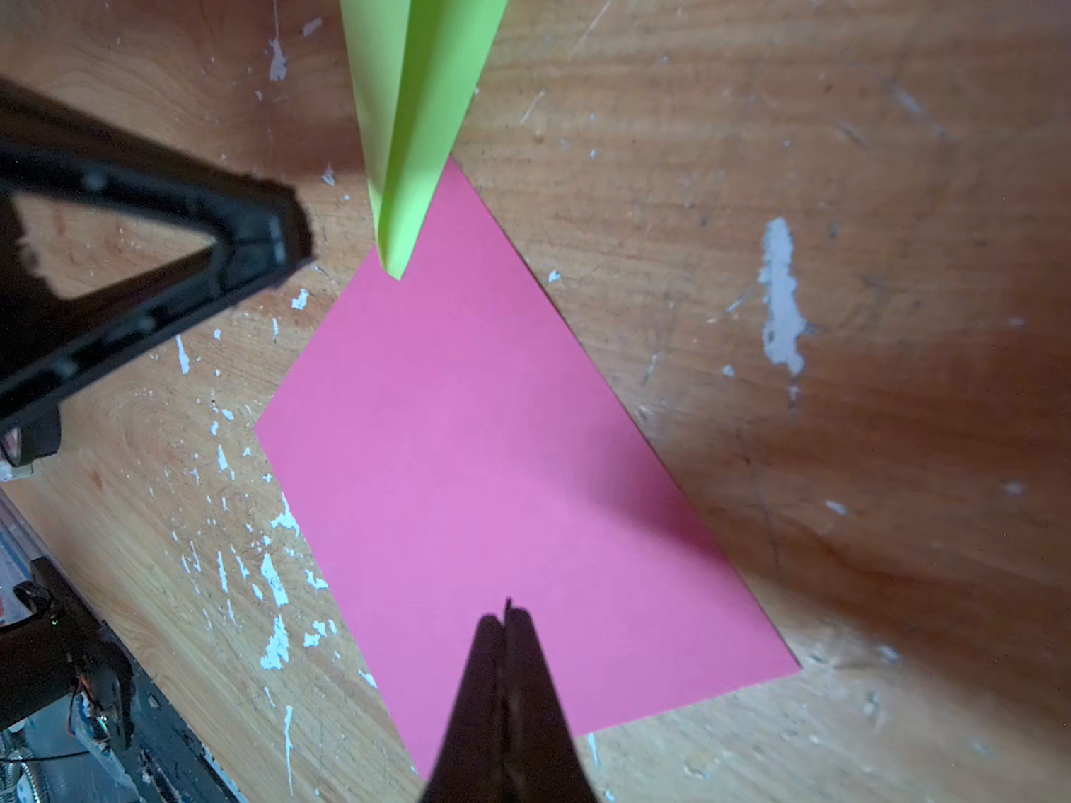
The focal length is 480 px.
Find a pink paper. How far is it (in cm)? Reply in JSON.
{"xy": [474, 480], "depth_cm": 14.2}
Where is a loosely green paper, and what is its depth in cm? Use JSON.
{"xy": [408, 93], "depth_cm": 13.4}
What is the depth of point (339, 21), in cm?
14.7
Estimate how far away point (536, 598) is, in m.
0.14
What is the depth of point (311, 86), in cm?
15.8
